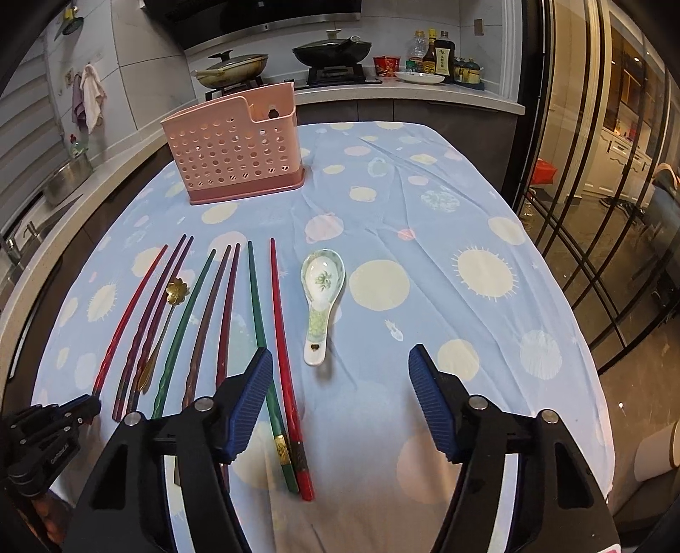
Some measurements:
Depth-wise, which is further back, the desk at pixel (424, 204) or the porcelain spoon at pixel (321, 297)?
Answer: The desk.
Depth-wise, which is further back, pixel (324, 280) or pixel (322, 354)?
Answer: Pixel (324, 280).
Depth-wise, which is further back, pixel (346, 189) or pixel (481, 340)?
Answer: Pixel (346, 189).
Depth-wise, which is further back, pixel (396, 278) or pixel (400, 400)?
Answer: Pixel (396, 278).
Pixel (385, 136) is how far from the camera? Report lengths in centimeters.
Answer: ~46.9 cm.
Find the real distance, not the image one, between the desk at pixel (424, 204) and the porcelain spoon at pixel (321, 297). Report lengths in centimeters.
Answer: ~18.2 cm.
